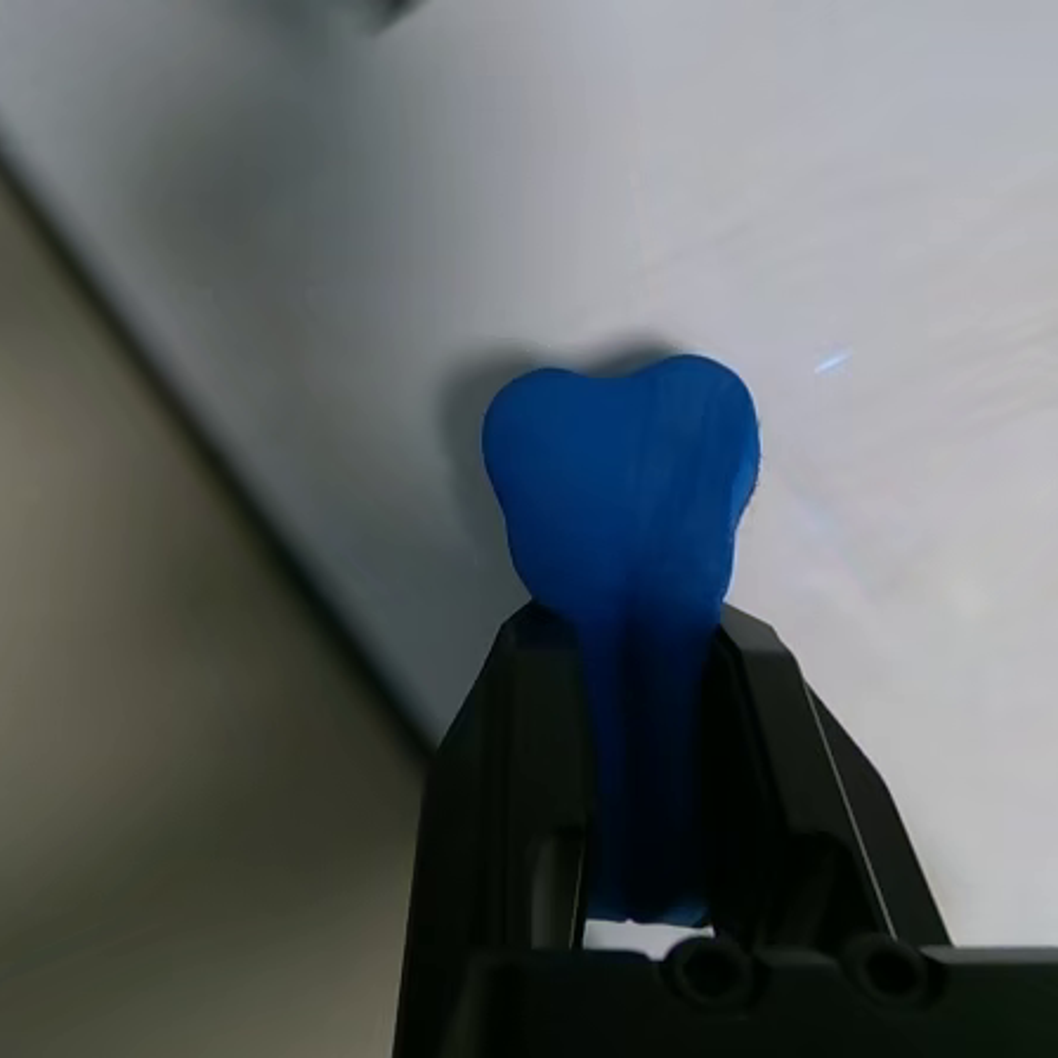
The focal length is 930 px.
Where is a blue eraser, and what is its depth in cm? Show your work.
Pixel: (622, 478)
Opposite edges: (615, 379), (664, 922)
Size in pixels = sqrt((664 - 615)**2 + (922 - 379)**2) = 545 px
True size ~ 7.0 cm
Depth = focal length * true size / size in pixels = 930 * 7.0 / 545 = 11.9 cm
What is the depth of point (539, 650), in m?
0.108
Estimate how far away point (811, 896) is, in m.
0.089
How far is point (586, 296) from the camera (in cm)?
14.0
